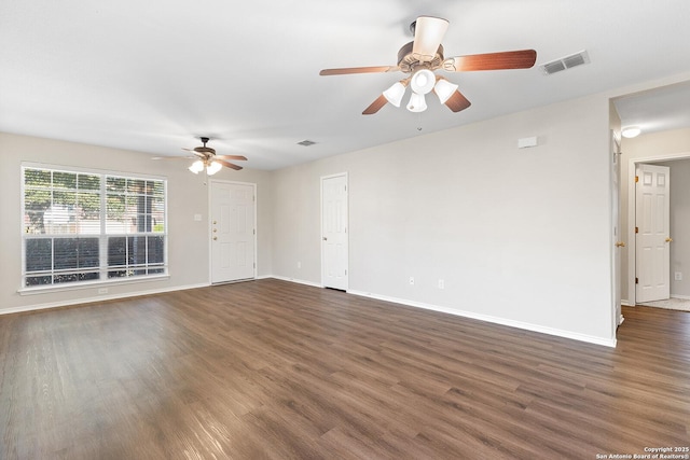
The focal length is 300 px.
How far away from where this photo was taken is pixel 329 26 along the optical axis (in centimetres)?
202

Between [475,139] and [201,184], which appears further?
[201,184]

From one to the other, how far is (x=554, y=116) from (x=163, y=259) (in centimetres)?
651

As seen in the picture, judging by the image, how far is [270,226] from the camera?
731 cm

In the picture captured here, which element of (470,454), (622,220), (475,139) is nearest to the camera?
(470,454)

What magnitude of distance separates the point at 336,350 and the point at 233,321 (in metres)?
1.66

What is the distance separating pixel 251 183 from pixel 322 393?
5612 mm

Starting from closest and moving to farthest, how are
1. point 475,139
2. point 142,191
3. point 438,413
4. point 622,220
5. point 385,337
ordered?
point 438,413 → point 385,337 → point 475,139 → point 622,220 → point 142,191

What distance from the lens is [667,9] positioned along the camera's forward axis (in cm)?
185

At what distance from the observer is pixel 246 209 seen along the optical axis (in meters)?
6.86

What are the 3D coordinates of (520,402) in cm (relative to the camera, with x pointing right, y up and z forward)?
(120, -119, 205)

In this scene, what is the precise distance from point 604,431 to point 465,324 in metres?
1.91

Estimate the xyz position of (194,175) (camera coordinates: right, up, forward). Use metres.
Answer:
(-3.03, 1.11, 6.03)

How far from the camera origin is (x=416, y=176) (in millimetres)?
4539

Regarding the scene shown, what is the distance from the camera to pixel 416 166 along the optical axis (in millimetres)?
4539

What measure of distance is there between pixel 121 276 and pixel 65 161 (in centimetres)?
203

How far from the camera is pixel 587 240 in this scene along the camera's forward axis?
3104 millimetres

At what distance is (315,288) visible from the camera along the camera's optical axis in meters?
6.00

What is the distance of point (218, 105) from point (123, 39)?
117 centimetres

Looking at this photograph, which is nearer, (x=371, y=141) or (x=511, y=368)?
(x=511, y=368)

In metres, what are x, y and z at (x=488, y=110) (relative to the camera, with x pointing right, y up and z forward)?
(1.67, 1.39, 3.48)

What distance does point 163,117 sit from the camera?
364 cm

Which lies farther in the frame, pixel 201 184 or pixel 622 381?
pixel 201 184
